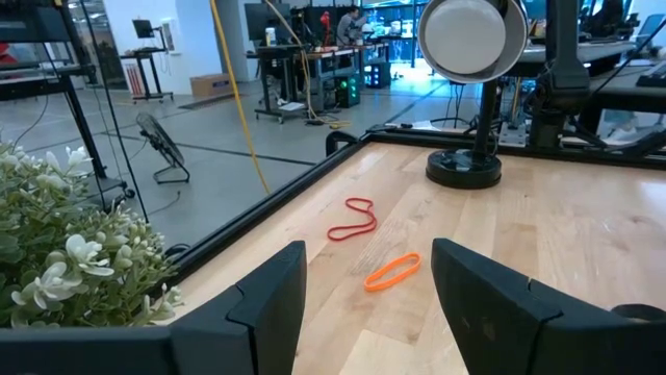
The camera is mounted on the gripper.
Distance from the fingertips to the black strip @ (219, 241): 34.5 centimetres.
